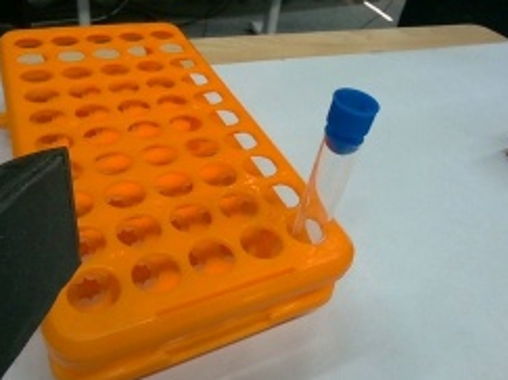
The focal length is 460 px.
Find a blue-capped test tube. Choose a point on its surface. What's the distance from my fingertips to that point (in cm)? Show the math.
Where the fingertips would meet: at (293, 179), depth ≈ 11.4 cm
Blue-capped test tube: at (354, 105), depth ≈ 15.4 cm
Forward = object depth - fingertip depth = 15.4 - 11.4 = 4.0 cm
Right of the fingertips ≈ 2.4 cm
Down from the fingertips ≈ -2.2 cm
Distance = sqrt(forward^2 + right^2 + down^2) = sqrt(4.0^2 + 2.4^2 + (-2.2)^2) = 5.2 cm
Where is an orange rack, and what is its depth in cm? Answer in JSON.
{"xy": [197, 274], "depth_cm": 17.2}
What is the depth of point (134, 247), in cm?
17.8
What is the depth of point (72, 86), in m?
0.261
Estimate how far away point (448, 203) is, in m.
0.302
